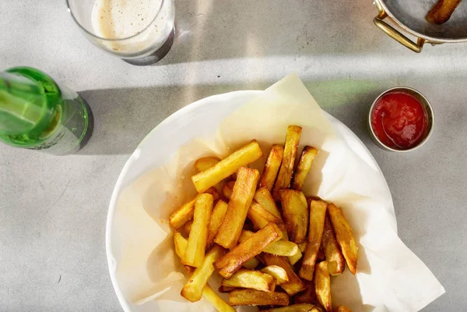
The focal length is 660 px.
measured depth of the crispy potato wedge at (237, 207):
23 inches
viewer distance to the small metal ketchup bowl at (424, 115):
26 inches
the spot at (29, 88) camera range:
24 inches
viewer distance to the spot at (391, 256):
24 inches
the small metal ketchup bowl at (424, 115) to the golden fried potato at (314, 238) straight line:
7 inches
